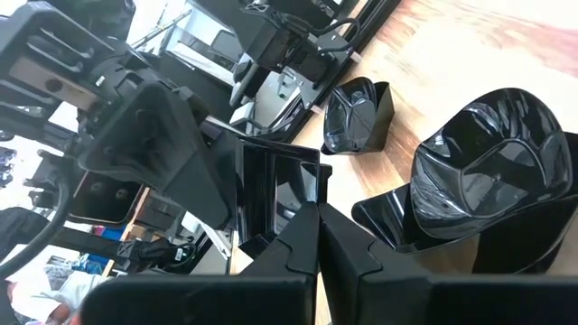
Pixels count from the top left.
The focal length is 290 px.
[request] From where this photo was taken, how far away is the spot at pixel x=388, y=20?
[reply] 45.1 cm
[request] Does the spot at pixel x=424, y=222 fall at a range of less than 12 cm from the camera?
[reply] no
[request] Can you see whether the spot at pixel x=191, y=143 or the spot at pixel x=424, y=22 is farther from the camera?
[reply] the spot at pixel x=424, y=22
[request] In three-dimensional space, how far apart are the spot at pixel x=171, y=106 and the spot at pixel x=424, y=22?
[reply] 34.2 cm
[request] Estimate how far from the lens the spot at pixel x=416, y=224 is.
[reply] 17.0 cm
[request] What's the range from the camera to the spot at pixel x=461, y=183?
[reply] 16.3 cm
